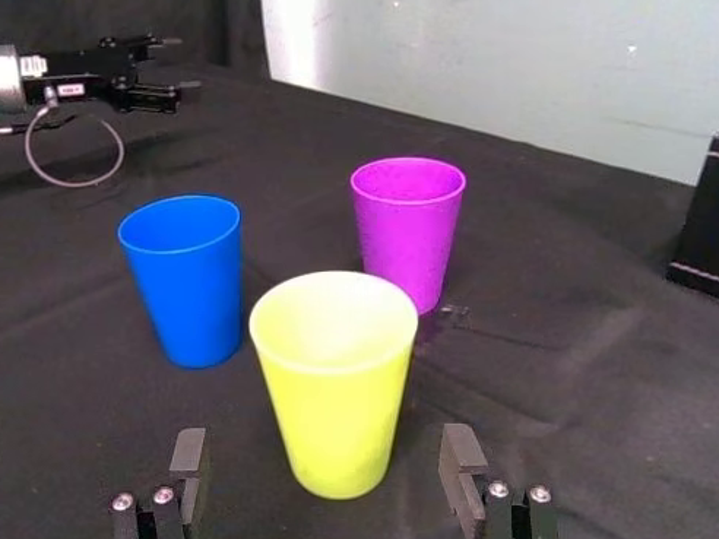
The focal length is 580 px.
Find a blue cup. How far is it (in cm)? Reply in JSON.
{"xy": [181, 300], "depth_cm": 28.9}
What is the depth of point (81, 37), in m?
0.893
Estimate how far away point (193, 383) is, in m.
0.312
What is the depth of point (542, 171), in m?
0.512
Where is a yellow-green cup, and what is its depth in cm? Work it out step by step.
Pixel: (331, 332)
Opposite edges: (300, 482), (343, 271)
Size in pixels = sqrt((343 - 300)^2 + (482 - 271)^2) = 215 px
Physical size: about 9.2 cm
Depth = focal length * physical size / size in pixels = 580 * 9.2 / 215 = 24.8 cm
